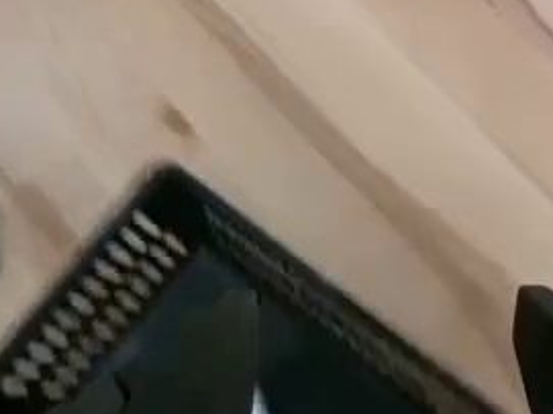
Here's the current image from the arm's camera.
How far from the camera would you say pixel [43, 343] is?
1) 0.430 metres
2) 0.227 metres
2) 0.227 metres

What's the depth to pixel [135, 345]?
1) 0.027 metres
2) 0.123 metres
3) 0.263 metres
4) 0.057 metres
3) 0.263 metres

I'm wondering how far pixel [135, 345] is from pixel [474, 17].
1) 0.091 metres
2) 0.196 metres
2) 0.196 metres

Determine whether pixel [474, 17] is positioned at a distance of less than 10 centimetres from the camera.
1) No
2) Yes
1) No

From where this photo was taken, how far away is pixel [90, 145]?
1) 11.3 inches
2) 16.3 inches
1) 11.3 inches

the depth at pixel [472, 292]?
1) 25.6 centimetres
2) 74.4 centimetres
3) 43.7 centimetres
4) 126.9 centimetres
1) 25.6 centimetres

